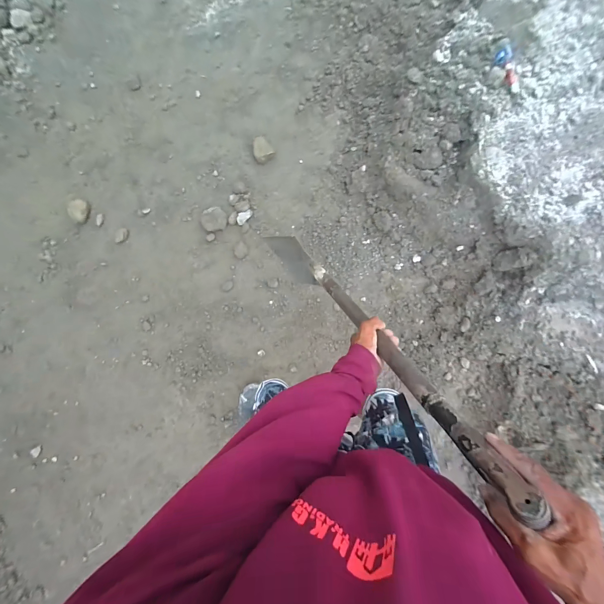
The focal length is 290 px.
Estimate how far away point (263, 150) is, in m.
1.296
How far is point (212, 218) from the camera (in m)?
1.304
